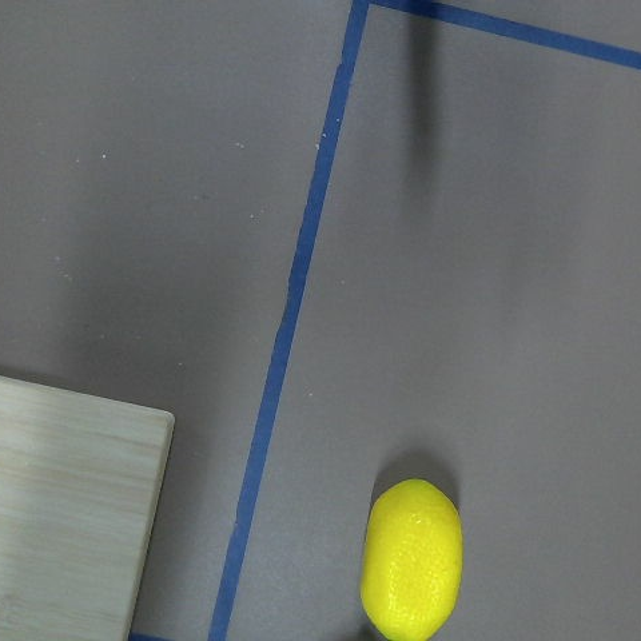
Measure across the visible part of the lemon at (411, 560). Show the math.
Physical size ~ 5.1 cm
Endpoints: (363, 556), (460, 565)
Size in the image = sqrt((460 - 363)**2 + (565 - 556)**2) = 97 px
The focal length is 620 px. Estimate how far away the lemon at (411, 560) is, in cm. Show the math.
Distance from the camera = focal length * physical size / size in the image = 620 * 5.1 / 97 = 32.6 cm
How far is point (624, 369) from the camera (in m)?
0.367
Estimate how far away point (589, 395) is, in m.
0.366
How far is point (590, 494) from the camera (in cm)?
36.5
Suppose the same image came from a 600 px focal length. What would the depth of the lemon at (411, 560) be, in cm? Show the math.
Distance from the camera = focal length * physical size / size in the image = 600 * 5.1 / 97 = 31.5 cm
